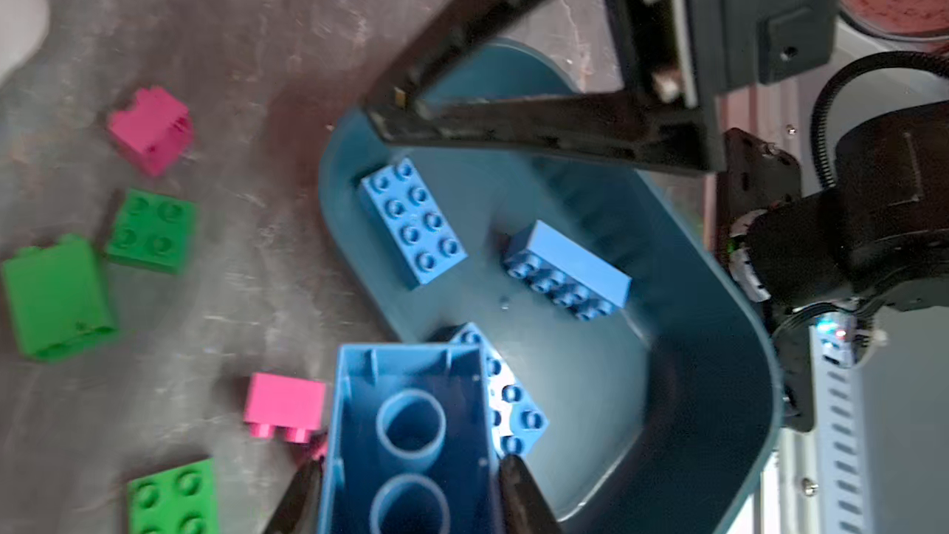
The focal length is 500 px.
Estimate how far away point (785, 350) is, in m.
0.333
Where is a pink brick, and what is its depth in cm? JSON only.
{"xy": [150, 129], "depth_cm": 24.4}
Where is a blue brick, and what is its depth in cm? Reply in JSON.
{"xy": [396, 191], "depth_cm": 28.0}
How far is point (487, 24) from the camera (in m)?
0.103
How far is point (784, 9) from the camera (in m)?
0.100
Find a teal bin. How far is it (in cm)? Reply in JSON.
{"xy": [657, 385], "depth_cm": 30.4}
